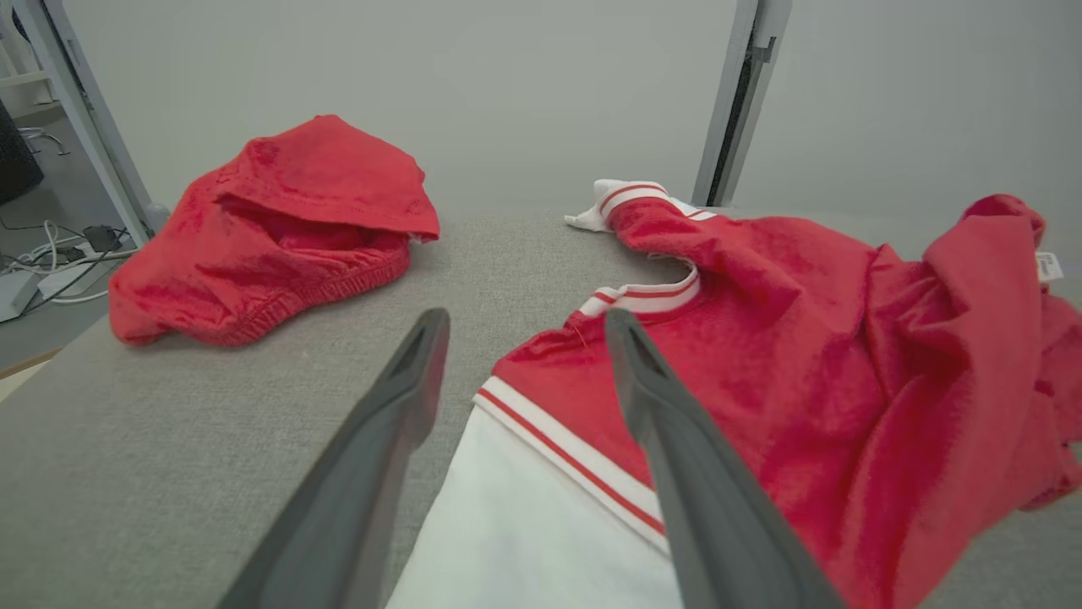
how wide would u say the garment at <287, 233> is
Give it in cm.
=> 9.4 cm
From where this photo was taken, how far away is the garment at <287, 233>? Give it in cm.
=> 25.0 cm
